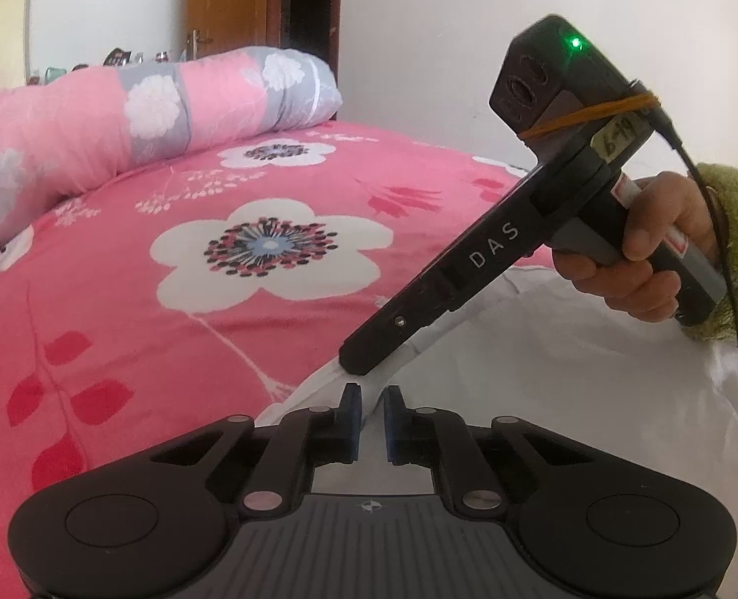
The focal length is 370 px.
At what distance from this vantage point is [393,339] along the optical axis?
15.4 centimetres

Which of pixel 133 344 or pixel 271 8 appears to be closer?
pixel 133 344

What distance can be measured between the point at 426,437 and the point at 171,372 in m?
0.20

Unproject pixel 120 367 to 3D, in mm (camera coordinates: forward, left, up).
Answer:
(226, 184, -49)

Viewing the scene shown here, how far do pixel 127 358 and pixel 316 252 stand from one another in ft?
0.67

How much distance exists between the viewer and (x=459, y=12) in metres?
1.19

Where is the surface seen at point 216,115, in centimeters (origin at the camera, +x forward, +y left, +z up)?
(62.0, 30.0, 36.1)

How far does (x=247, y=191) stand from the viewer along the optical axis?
0.49 metres

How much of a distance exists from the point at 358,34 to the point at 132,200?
169.5 cm

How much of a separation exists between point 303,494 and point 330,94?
957 millimetres

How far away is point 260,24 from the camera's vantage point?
1.97 m

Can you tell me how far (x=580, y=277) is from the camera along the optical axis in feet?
0.52

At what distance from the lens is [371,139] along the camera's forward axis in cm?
80.3

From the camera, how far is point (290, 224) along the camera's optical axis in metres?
0.42

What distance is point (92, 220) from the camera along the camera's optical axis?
1.379ft

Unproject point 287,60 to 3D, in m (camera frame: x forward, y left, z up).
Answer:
(0.718, 0.191, 0.557)

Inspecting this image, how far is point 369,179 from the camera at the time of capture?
1.814 feet

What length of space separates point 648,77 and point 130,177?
5.039ft

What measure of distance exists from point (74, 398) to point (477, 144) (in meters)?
1.60

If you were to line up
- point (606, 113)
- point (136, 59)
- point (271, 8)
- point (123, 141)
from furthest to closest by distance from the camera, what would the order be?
1. point (271, 8)
2. point (136, 59)
3. point (123, 141)
4. point (606, 113)

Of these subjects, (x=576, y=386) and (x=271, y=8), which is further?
(x=271, y=8)

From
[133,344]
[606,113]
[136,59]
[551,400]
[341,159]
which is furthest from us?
[136,59]

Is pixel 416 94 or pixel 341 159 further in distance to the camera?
pixel 416 94
